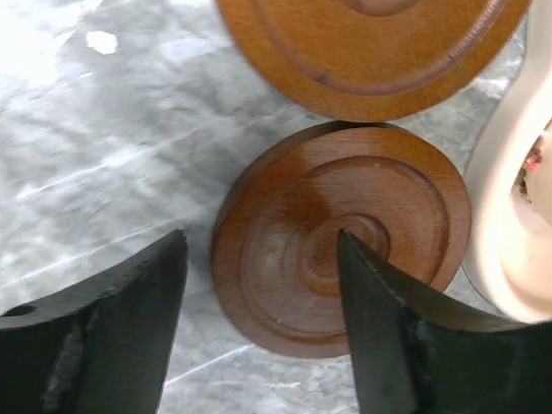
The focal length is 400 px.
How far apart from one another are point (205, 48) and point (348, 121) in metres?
0.055

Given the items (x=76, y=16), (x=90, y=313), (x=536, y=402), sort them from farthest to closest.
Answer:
(x=76, y=16) > (x=90, y=313) > (x=536, y=402)

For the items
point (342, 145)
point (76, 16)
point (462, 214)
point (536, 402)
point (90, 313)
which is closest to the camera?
point (536, 402)

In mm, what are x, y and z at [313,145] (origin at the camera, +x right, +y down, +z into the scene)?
(13, -21, 137)

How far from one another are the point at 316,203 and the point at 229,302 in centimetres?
5.2

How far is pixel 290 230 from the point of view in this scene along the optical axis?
15.2 cm

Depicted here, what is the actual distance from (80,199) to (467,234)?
0.501ft

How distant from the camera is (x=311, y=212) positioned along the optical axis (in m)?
0.150

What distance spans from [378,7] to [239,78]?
4.9cm

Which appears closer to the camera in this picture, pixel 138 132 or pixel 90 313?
pixel 90 313

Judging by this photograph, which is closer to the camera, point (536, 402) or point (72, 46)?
point (536, 402)

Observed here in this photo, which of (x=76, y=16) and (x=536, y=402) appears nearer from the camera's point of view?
(x=536, y=402)

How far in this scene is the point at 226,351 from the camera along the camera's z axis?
0.186 metres

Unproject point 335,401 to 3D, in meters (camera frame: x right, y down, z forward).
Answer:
(0.032, 0.105, 0.220)

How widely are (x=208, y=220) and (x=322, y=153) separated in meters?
0.050

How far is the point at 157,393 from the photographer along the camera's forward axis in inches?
4.51

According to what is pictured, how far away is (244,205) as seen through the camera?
142mm

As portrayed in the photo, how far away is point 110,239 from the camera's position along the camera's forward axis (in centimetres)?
14.8

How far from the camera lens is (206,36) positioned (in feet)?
0.404

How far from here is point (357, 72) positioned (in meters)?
0.131

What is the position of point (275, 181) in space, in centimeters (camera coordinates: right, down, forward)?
(0.0, -0.9, 14.0)

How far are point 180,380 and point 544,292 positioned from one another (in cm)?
18.1

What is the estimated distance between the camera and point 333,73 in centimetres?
12.9
